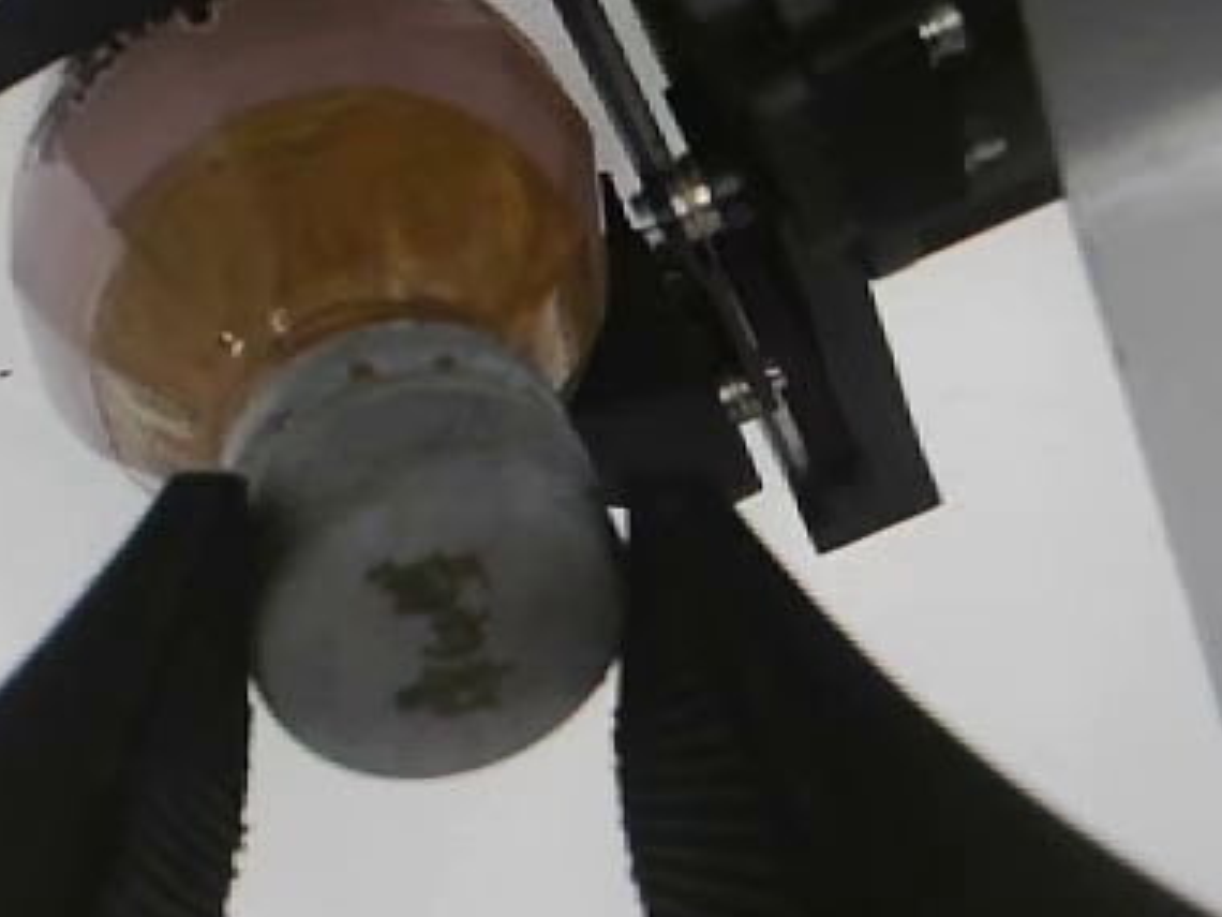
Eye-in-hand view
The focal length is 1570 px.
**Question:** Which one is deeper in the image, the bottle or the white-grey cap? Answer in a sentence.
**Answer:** The bottle sits farther back.

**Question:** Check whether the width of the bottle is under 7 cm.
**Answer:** Yes.

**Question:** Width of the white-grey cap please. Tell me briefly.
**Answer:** 2.5 cm or so.

